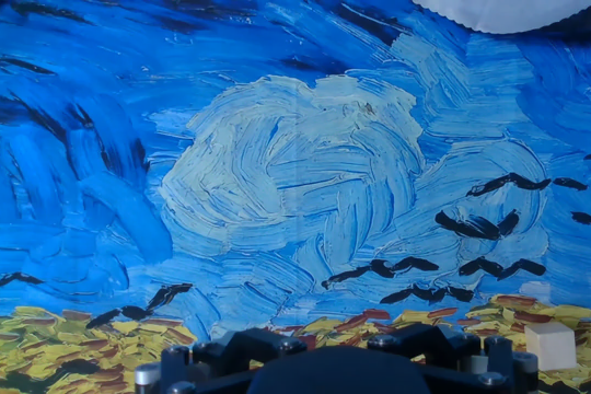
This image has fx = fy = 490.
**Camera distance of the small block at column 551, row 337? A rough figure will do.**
40 cm

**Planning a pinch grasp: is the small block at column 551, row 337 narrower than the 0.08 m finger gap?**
Yes

